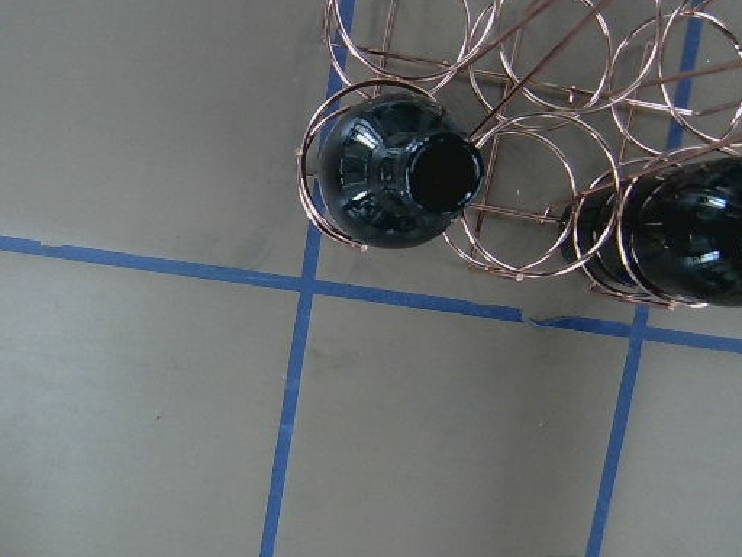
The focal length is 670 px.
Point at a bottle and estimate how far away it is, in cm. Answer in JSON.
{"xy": [402, 173], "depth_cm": 22.1}
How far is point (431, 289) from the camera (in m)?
0.476
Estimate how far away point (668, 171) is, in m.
0.355
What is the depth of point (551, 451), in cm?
48.8
